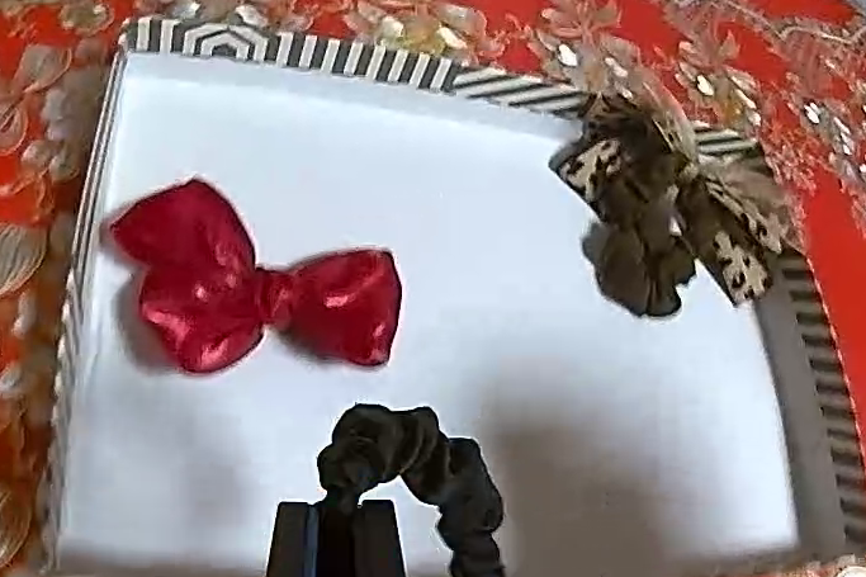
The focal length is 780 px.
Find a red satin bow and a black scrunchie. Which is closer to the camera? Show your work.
Red satin bow: pixel (261, 294), depth: about 27.4 cm
Black scrunchie: pixel (471, 487), depth: about 12.6 cm
Comparison: 12.6 < 27.4
Answer: black scrunchie
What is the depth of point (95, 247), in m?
0.280
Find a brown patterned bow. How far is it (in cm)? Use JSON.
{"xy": [670, 208], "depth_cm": 35.2}
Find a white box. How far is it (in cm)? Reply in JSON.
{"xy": [464, 181], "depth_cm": 35.0}
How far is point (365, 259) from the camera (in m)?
0.301
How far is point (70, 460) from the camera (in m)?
0.250
